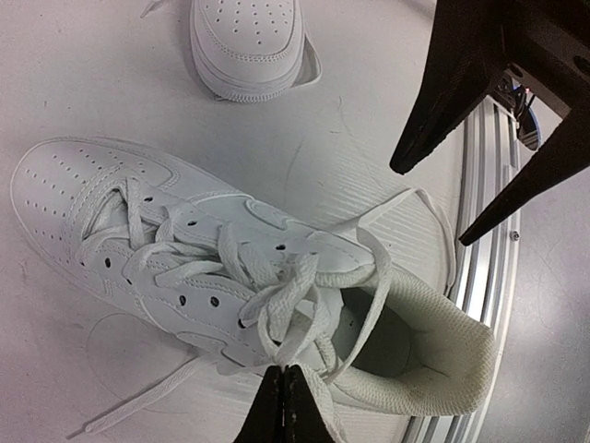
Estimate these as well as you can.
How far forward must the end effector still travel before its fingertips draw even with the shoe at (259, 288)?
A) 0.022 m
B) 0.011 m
A)

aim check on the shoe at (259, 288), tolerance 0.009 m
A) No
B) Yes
A)

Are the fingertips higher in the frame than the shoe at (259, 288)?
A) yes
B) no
B)

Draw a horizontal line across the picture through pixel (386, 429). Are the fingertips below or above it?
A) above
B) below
A)

